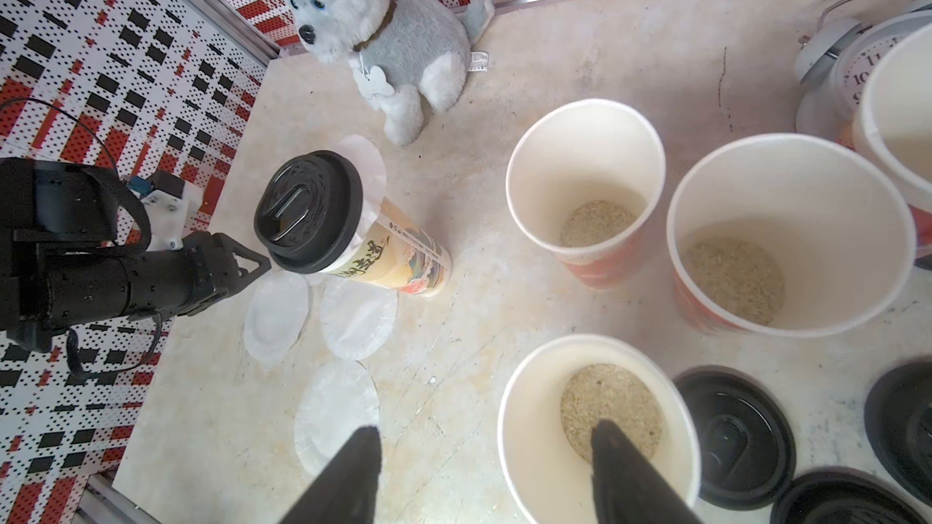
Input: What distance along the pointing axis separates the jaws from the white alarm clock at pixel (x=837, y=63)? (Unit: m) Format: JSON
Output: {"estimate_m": 0.250}
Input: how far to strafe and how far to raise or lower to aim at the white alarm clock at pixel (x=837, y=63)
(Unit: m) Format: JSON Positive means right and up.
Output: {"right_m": 0.275, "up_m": 0.085}
